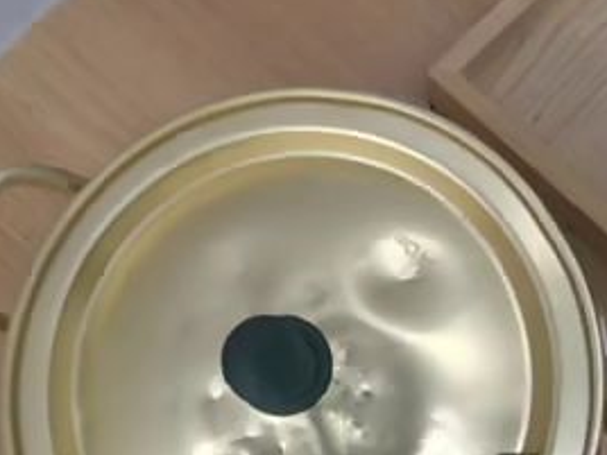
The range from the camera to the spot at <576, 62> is 15 inches.
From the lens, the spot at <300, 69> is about 16 inches away.
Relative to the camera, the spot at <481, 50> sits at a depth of 15 inches.
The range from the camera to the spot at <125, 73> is 17 inches.
